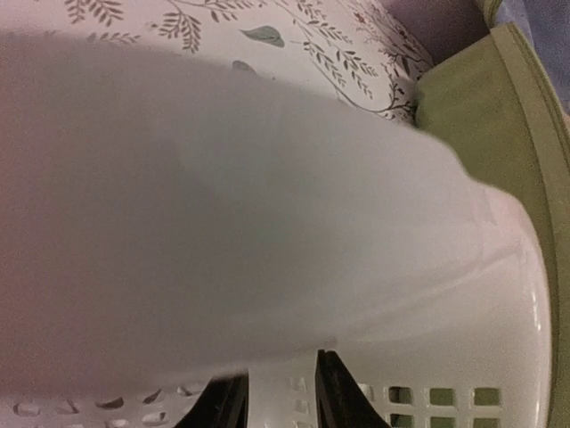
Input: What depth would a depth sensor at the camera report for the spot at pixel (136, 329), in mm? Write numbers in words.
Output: Ninety-seven millimetres.
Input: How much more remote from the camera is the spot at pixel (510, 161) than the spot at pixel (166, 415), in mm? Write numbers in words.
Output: Forty-two millimetres.
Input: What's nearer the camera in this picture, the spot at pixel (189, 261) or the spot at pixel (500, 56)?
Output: The spot at pixel (189, 261).
